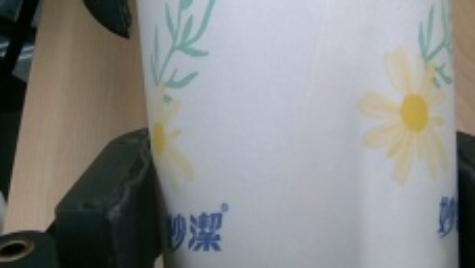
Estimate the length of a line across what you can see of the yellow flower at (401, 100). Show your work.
True span ~ 1.8 cm
Edge pixels: (393, 51), (412, 163)
Apparent span = sqrt((412 - 393)**2 + (163 - 51)**2) = 114 px
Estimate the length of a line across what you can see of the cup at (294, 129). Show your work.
True span ~ 5.3 cm
Edge pixels: (152, 133), (455, 125)
Apparent span = sqrt((455 - 152)**2 + (133 - 125)**2) = 303 px
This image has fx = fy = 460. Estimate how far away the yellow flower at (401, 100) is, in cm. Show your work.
Depth = focal length * true span / apparent span = 460 * 1.8 / 114 = 7.3 cm
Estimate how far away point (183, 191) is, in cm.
7.7
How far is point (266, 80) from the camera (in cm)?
7.0
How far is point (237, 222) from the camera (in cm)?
7.2
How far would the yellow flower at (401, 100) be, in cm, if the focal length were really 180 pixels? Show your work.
Depth = focal length * true span / apparent span = 180 * 1.8 / 114 = 2.8 cm
